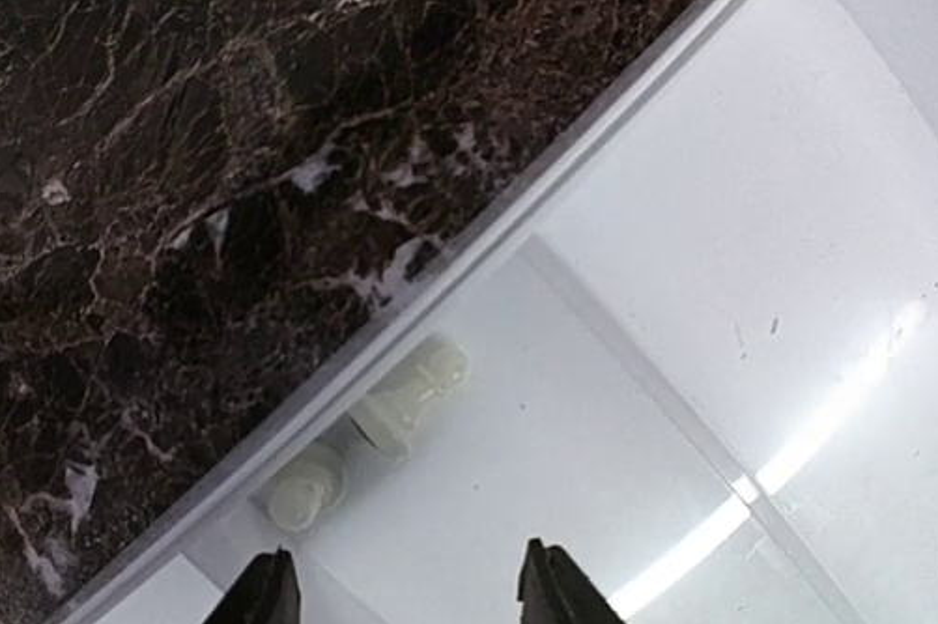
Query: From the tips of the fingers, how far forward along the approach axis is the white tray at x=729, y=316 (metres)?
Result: approx. 0.044 metres
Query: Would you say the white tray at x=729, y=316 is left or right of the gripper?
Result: right
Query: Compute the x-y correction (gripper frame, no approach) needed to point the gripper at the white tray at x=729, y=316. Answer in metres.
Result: right 0.069 metres, up 0.022 metres
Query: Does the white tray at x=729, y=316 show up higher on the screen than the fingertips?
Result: yes
